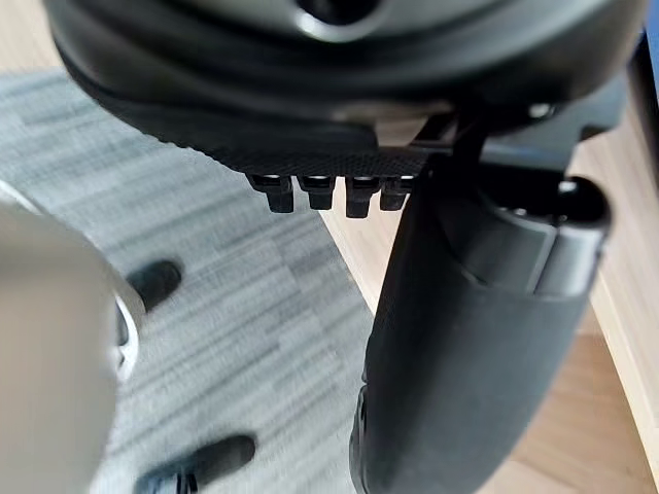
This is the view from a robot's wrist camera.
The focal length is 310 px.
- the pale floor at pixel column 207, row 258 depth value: 57.3 cm
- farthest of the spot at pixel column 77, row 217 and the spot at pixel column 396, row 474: the spot at pixel column 77, row 217
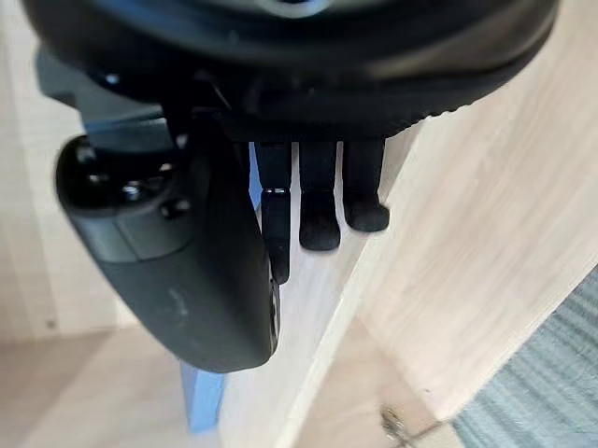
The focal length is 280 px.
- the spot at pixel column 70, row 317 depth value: 44.6 cm
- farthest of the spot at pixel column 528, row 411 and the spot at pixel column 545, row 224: the spot at pixel column 528, row 411
